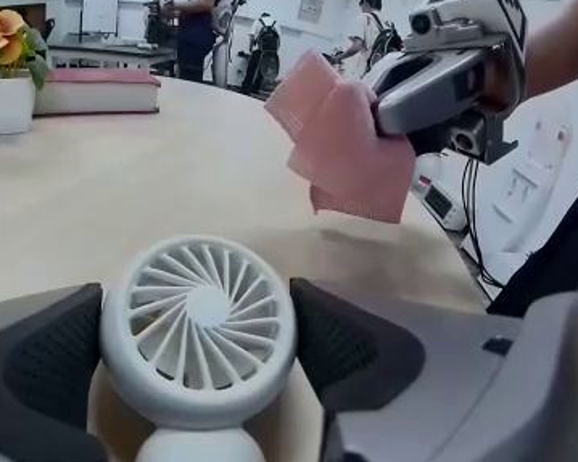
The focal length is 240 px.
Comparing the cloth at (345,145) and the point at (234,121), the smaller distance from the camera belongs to the cloth at (345,145).
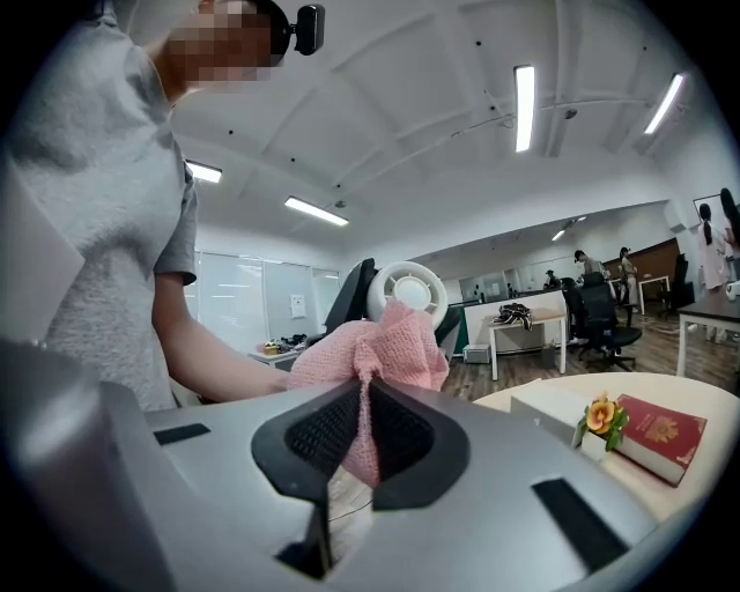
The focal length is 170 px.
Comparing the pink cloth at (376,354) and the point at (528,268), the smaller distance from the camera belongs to the pink cloth at (376,354).
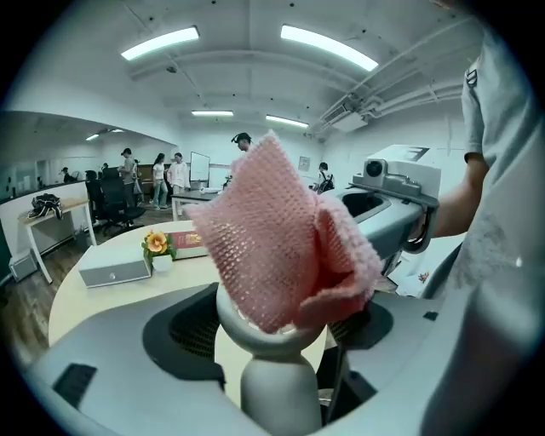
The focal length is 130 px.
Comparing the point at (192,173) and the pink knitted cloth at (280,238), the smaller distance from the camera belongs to the pink knitted cloth at (280,238).
